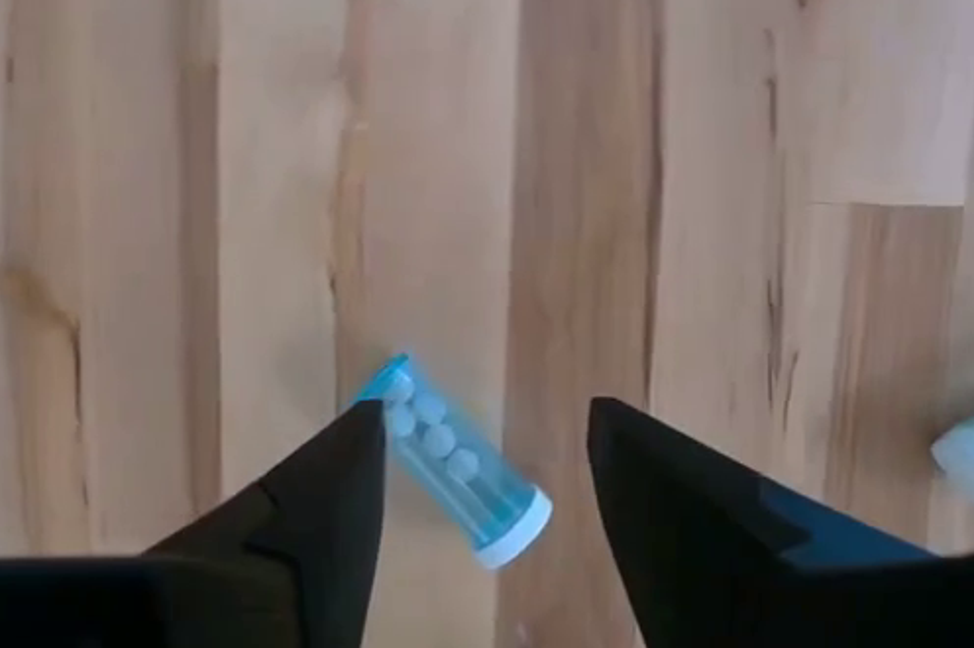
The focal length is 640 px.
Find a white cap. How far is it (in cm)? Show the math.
Location: (523, 533)
Endpoints: (485, 568), (549, 498)
Size in the image = sqrt((549 - 485)^2 + (568 - 498)^2) = 95 px
Actual size ≈ 2.7 cm
Distance = focal length * actual size / size in the image = 640 * 2.7 / 95 = 18.2 cm
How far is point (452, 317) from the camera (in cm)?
19.5
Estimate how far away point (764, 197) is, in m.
0.188
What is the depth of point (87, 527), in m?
0.207
